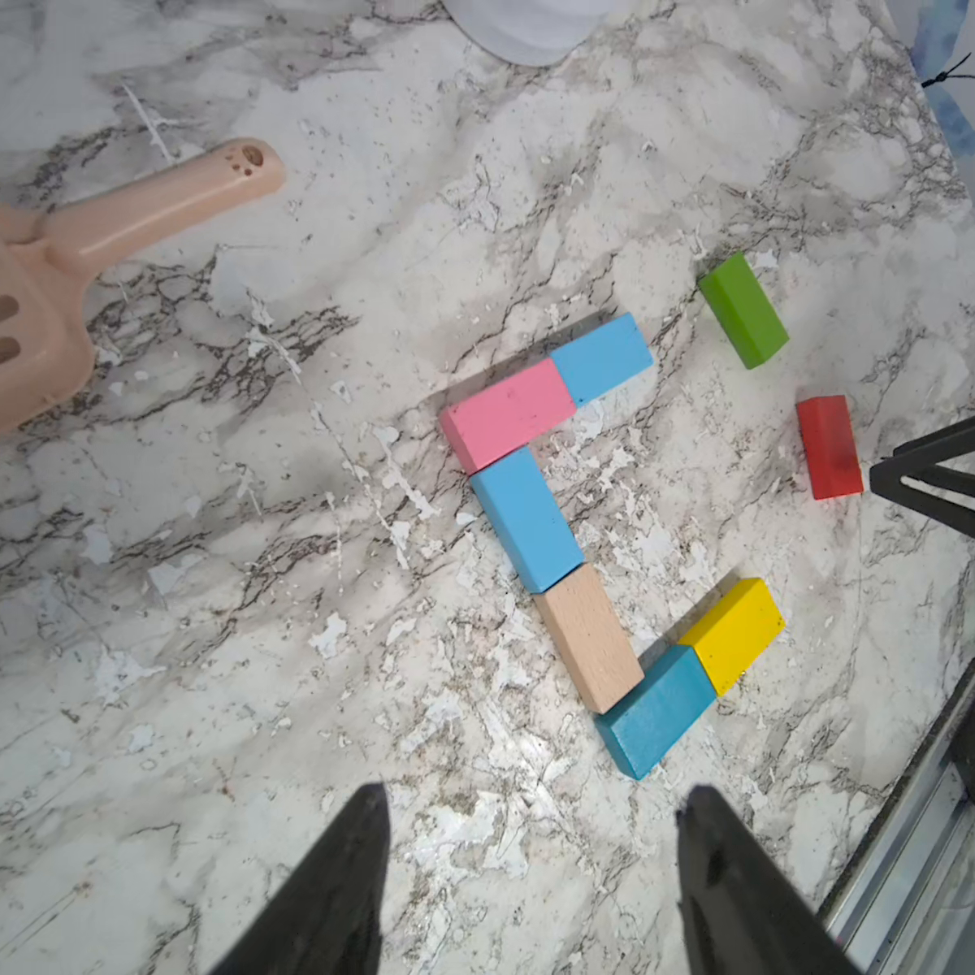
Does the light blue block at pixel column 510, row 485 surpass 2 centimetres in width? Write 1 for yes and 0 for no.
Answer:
1
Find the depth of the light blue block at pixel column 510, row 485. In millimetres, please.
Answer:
247 millimetres
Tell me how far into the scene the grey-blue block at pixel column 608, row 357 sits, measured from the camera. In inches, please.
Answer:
11.0 inches
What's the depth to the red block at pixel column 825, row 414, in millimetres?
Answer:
343 millimetres
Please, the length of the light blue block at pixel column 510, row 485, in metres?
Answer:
0.058 metres
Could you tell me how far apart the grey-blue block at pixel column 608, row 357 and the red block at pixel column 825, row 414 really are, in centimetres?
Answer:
15.9 centimetres
